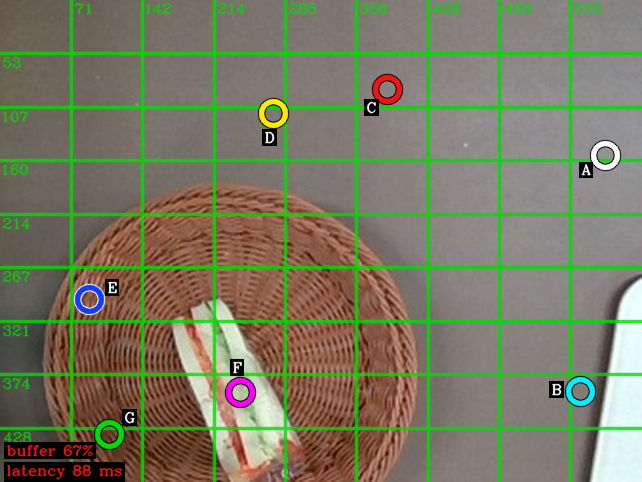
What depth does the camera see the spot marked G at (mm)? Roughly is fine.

The depth is 599 millimetres.

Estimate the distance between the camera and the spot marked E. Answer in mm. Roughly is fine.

It's roughly 582 millimetres from the lens.

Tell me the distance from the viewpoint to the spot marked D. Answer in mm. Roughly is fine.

Somewhere near 610 millimetres.

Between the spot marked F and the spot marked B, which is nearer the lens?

That's the spot marked F.

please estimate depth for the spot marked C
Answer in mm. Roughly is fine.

I'd estimate 606 millimetres.

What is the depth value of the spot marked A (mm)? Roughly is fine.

That's 601 millimetres.

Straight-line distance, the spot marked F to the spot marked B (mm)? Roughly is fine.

About 287 millimetres, straight-line.

